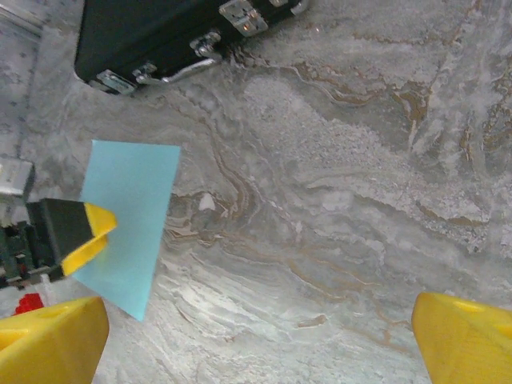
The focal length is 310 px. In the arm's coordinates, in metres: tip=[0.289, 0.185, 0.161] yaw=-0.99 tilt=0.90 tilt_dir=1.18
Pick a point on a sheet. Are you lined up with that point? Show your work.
Sheet: at (127, 216)
Where the gripper would land if lowered straight down: (385, 289)
Offset right in the image ≈ -0.292 m
Offset up in the image ≈ 0.084 m
Image right, in the arm's axes = (cos(yaw), sin(yaw)) = (cos(-0.99), sin(-0.99)) = (0.549, -0.836)
Image up, in the arm's axes = (-sin(yaw), cos(yaw)) = (0.836, 0.549)
Move = offset right * image right + offset up * image up = -0.292 * (0.549, -0.836) + 0.084 * (0.836, 0.549) = (-0.090, 0.290) m
Target = tip + move = (0.289, 0.185) + (-0.090, 0.290) = (0.199, 0.475) m
Distance to move = sqrt((-0.090)^2 + 0.290^2) = 0.304 m
Lined up (within 0.02 m)? 0.304 >= 0.02, so no
